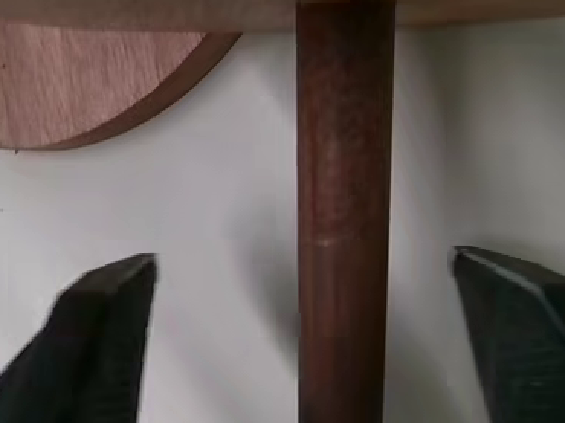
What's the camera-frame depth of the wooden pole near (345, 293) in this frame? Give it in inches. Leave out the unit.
3.2
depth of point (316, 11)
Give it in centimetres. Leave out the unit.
7.4
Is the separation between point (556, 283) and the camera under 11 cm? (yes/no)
Yes.
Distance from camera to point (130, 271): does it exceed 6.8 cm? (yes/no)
Yes.
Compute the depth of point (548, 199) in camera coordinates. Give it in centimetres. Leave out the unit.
10.9
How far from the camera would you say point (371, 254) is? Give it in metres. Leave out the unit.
0.080
